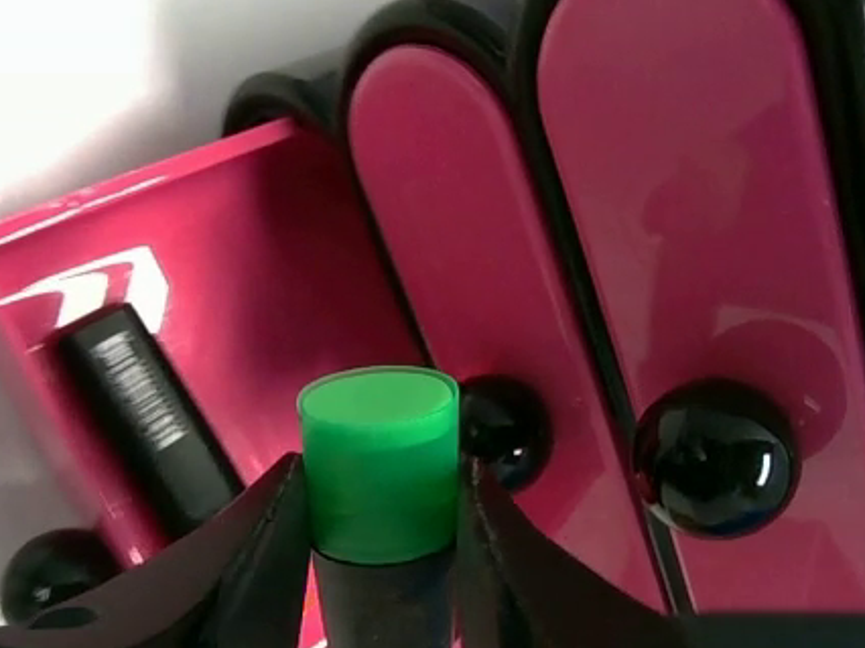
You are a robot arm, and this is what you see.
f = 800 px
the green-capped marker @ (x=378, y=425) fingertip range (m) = 0.026
